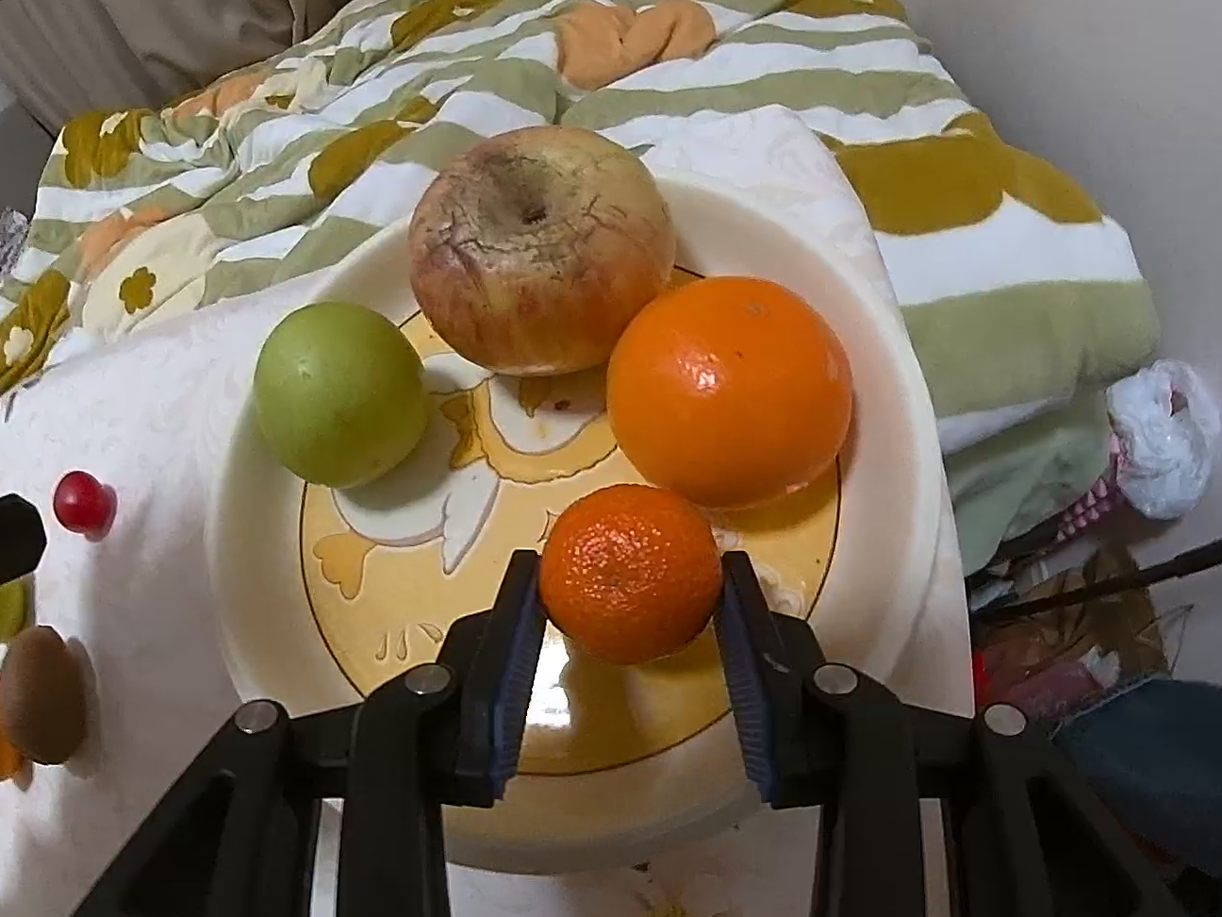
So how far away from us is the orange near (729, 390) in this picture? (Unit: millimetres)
about 120 millimetres

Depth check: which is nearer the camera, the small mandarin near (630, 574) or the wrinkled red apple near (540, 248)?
the small mandarin

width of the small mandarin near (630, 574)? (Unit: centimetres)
about 3.4 centimetres

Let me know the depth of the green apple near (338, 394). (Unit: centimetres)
about 13.2 centimetres

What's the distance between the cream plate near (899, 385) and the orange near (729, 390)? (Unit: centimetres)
about 4.4 centimetres

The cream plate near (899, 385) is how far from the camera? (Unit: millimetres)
about 128 millimetres

